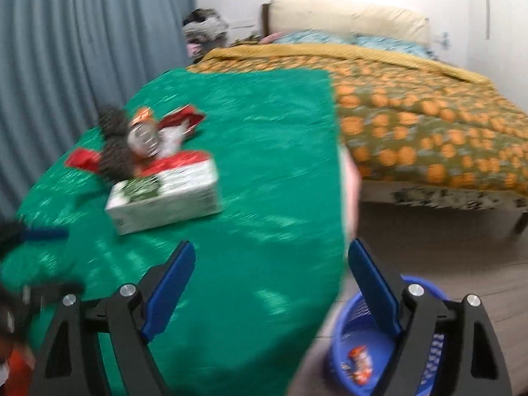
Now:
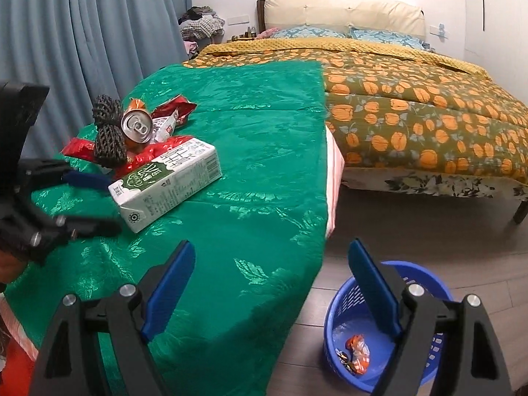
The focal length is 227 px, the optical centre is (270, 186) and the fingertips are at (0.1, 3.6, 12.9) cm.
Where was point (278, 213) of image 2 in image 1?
[295, 239]
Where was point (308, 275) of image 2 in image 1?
[324, 301]
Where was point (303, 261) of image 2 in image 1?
[320, 289]
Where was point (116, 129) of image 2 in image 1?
[122, 141]
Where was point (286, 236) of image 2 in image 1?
[303, 263]
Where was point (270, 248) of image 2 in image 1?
[287, 275]
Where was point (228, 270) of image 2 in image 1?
[243, 296]
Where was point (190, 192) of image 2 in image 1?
[200, 211]
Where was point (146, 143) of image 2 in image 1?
[154, 155]
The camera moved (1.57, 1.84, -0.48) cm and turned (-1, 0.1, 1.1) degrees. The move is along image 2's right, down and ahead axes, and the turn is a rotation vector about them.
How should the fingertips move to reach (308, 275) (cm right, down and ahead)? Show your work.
In image 1: (324, 301)
Lens distortion: too large to triangulate
Estimated depth ≈ 16.2 cm
Right of the camera ≈ 2.9 cm
Down from the camera ≈ 6.8 cm
Offset = (right, down, depth) - fingertips = (2.9, 6.8, 16.2) - (0.1, 3.6, 12.9) = (2.8, 3.2, 3.3) cm
Between the fingers? no
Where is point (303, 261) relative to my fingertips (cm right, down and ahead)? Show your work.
In image 1: (320, 289)
Lens distortion: too large to triangulate
Estimated depth ≈ 16.4 cm
Right of the camera ≈ 2.5 cm
Down from the camera ≈ 5.7 cm
Offset = (right, down, depth) - fingertips = (2.5, 5.7, 16.4) - (0.1, 3.6, 12.9) = (2.4, 2.1, 3.5) cm
Between the fingers? no
